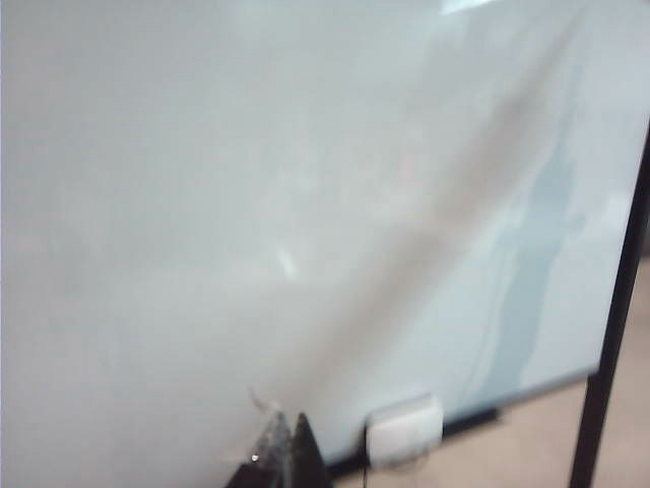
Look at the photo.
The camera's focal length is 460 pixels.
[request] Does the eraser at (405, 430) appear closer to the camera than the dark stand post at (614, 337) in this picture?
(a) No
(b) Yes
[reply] b
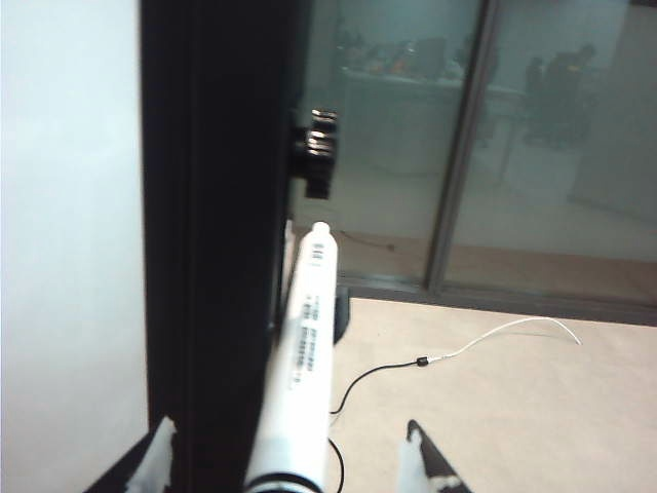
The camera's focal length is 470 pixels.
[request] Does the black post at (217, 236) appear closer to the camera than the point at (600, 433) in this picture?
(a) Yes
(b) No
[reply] a
